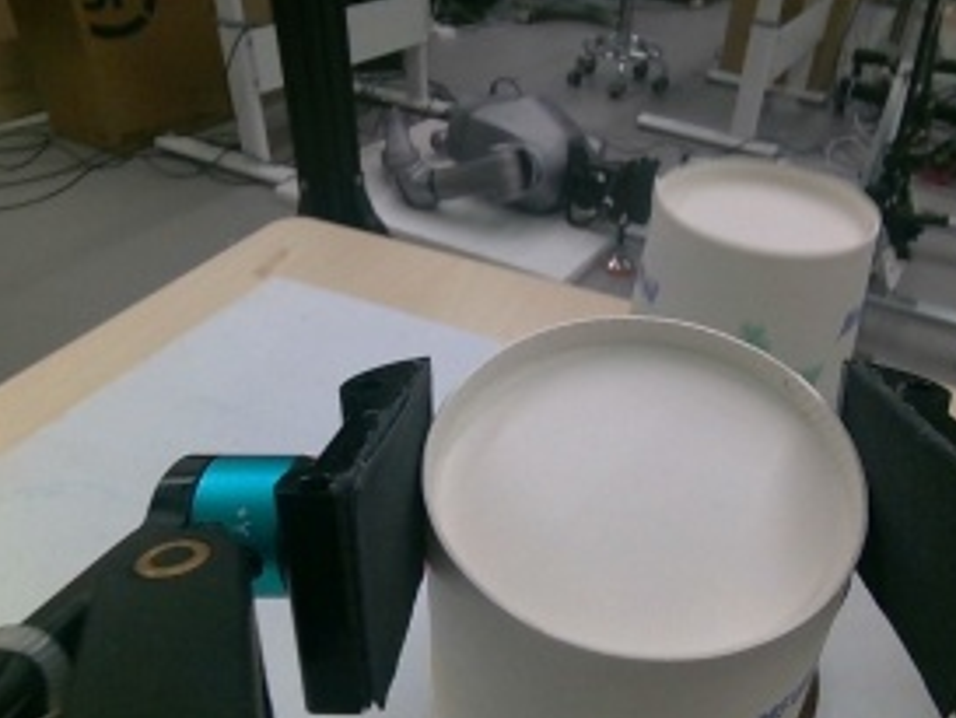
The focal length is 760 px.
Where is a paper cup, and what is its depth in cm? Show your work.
Position in the image: (646, 488)
Edges: (432, 574), (849, 574)
Size in the image = 849 - 432 = 417 px
Actual size ≈ 4.8 cm
Depth = focal length * actual size / size in the image = 760 * 4.8 / 417 = 8.7 cm
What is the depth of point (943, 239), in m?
2.084
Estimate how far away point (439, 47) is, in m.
3.181
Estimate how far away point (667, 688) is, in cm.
8.0
